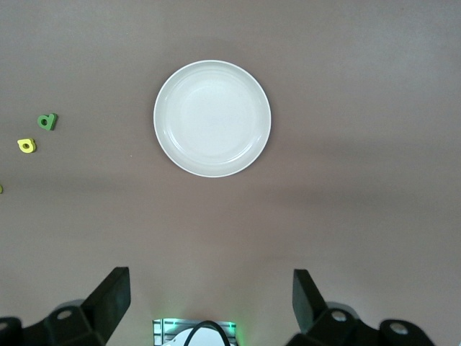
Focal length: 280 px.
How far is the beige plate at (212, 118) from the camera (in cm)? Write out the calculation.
Physical size: about 19.8 cm
Edge pixels: (153, 118), (271, 118)
Size in pixels = 271 - 153 = 118 px
Depth = focal length * physical size / size in pixels = 280 * 19.8 / 118 = 47.0 cm
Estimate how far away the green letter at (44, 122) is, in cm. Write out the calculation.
Physical size: about 3.3 cm
Edge pixels: (37, 122), (55, 122)
Size in pixels = 55 - 37 = 18 px
Depth = focal length * physical size / size in pixels = 280 * 3.3 / 18 = 51.3 cm
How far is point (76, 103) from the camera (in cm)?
47.9
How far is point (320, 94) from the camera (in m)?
0.476
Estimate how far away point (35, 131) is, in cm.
49.5
